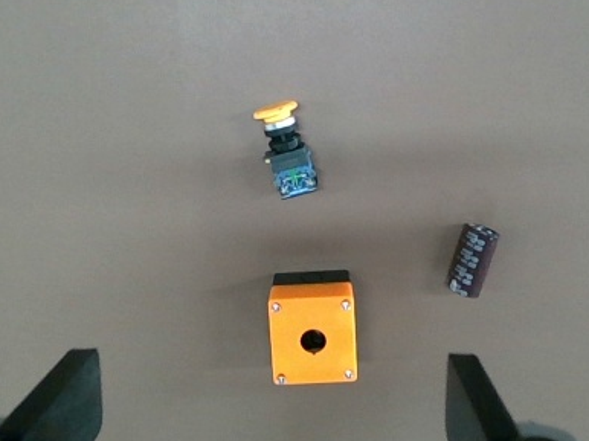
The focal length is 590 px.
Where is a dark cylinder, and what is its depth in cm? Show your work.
Position in the image: (475, 260)
Edges: (460, 295), (482, 227)
Apparent span = √((482 − 460)² + (295 − 227)²) = 71 px
True span ≈ 6.5 cm
Depth = focal length × true span / apparent span = 590 × 6.5 / 71 = 54.0 cm
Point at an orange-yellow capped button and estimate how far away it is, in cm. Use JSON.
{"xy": [286, 153], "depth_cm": 50.5}
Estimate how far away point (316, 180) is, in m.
0.536
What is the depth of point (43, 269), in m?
0.552
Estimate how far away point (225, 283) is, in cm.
55.4
